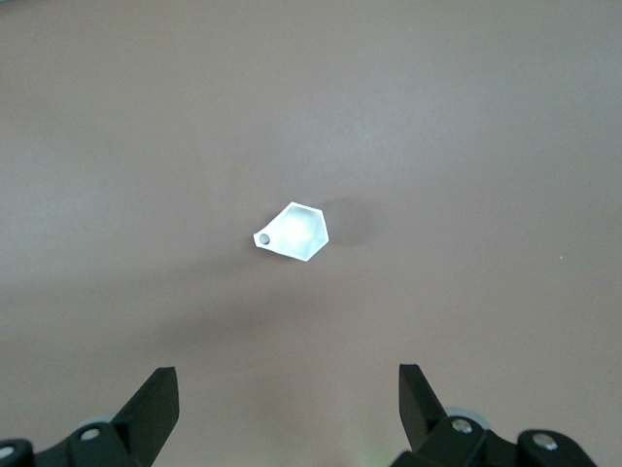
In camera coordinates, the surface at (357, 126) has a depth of 611 mm.
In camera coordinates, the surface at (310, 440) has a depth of 692 mm.
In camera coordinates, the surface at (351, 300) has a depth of 653 mm.
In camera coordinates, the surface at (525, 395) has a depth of 674 mm.
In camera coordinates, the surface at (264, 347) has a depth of 668 mm.
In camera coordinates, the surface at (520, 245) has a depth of 635 mm.
